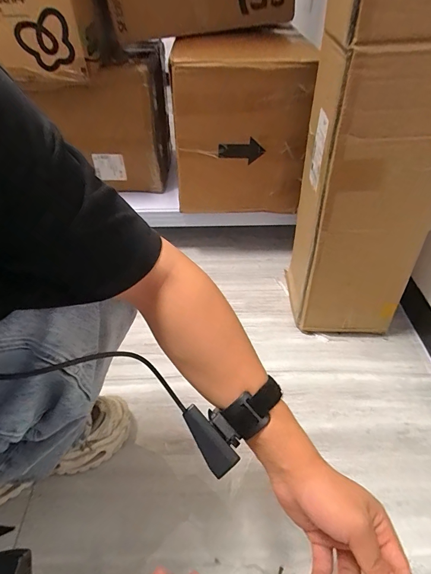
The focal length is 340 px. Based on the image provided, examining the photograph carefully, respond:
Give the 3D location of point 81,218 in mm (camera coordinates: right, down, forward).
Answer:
(-109, -56, 279)

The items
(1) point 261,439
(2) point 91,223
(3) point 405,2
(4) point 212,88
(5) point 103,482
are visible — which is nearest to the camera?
(2) point 91,223

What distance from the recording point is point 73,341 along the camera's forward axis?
32.7cm

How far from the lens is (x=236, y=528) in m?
0.54

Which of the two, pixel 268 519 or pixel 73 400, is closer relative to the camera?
pixel 73 400

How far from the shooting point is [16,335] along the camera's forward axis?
30.9cm

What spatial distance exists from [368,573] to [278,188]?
74.2cm

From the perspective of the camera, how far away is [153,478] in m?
0.59

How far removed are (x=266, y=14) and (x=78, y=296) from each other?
80.3cm

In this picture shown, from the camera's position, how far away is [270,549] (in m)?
0.52

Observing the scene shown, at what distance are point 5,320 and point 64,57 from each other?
0.61 meters

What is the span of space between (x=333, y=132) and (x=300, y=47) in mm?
322

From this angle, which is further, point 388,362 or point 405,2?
point 388,362

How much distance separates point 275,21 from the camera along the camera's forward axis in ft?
2.52

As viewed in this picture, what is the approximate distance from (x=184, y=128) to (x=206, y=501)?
731 mm

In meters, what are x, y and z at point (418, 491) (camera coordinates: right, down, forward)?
(0.341, 0.343, 0.577)

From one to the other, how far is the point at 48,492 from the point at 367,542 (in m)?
0.52

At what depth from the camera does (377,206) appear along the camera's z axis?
0.58 meters

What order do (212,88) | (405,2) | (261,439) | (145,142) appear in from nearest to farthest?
(261,439), (405,2), (212,88), (145,142)

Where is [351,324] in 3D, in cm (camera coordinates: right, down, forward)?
(30.3, 8.2, 76.5)

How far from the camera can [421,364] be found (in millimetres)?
748

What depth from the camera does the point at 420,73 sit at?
46.5cm

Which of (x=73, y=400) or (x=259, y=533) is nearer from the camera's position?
(x=73, y=400)
